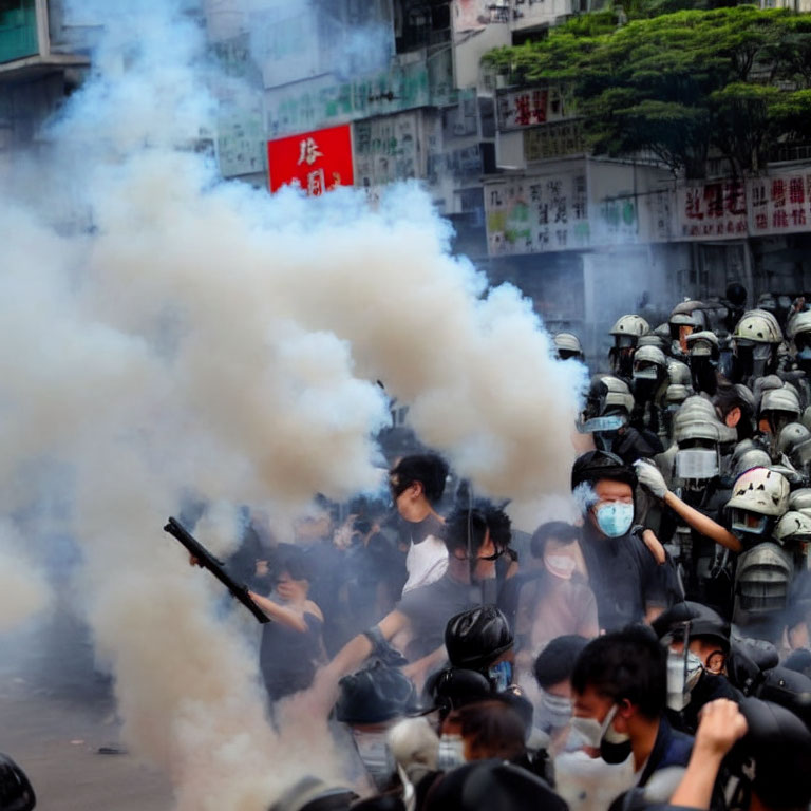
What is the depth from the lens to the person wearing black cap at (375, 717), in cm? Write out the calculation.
Opposite edges: (378, 659), (378, 791)
Real size across the view ≈ 39.2 cm
Apparent size = 791 - 659 = 132 px
Focal length ≈ 1570 px
Depth = focal length · real size / apparent size = 1570 · 39.2 / 132 = 466.2 cm
